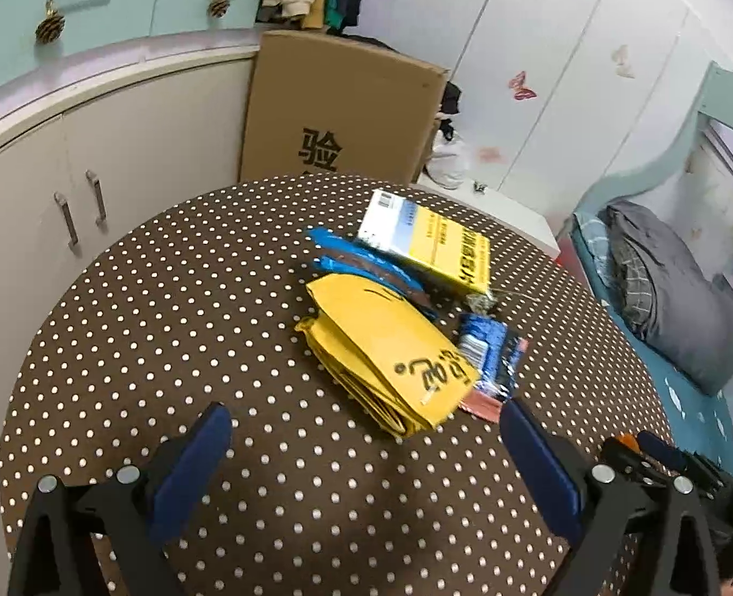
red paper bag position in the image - not visible
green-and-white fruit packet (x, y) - can't see any green-and-white fruit packet
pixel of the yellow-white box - (431, 241)
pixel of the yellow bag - (388, 349)
